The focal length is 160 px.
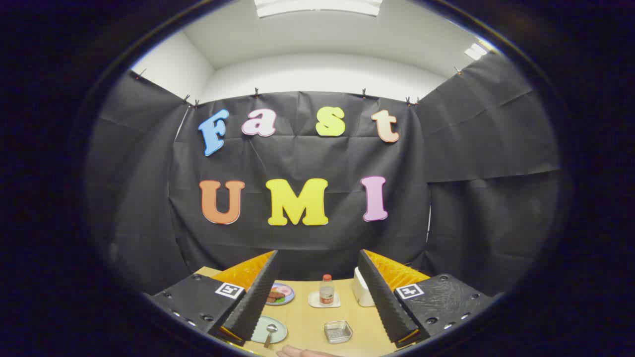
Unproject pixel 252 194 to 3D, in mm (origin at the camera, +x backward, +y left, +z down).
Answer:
(-859, 402, 76)

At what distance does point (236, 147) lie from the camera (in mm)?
879

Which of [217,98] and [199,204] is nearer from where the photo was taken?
[199,204]

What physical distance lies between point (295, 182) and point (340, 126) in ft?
1.584

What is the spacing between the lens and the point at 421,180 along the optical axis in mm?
889

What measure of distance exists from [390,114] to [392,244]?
3.325 ft

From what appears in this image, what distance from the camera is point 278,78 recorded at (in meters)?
1.001

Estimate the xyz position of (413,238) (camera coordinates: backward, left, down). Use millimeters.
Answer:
(-851, -593, 413)

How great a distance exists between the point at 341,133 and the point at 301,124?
256mm

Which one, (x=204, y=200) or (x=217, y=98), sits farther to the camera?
(x=217, y=98)

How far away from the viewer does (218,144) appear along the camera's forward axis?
0.867 meters

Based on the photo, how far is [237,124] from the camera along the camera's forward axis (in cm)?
89.8

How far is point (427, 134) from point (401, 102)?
0.379 m

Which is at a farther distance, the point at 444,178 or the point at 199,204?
the point at 199,204

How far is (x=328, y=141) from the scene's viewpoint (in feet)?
3.048

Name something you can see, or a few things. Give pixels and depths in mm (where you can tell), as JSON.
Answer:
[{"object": "white coaster", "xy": [315, 301], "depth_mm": 528}, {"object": "metal spoon", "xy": [271, 329]}, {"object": "white box", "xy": [363, 290], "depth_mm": 439}]

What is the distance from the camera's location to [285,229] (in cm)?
85.5

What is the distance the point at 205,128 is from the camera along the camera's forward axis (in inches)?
34.09
